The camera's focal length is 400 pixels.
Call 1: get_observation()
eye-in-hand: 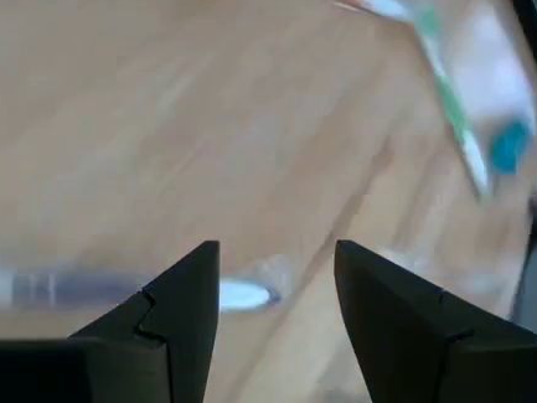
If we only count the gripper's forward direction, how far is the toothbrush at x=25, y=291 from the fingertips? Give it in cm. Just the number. 1.8
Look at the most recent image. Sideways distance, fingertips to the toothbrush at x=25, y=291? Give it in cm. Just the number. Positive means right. -8.3
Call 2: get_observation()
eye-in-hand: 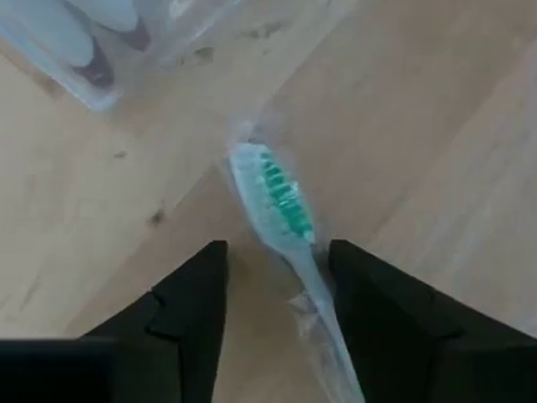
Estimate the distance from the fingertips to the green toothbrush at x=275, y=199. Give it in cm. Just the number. 1.6
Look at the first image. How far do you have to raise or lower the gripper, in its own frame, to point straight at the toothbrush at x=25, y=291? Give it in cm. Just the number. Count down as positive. +2.5
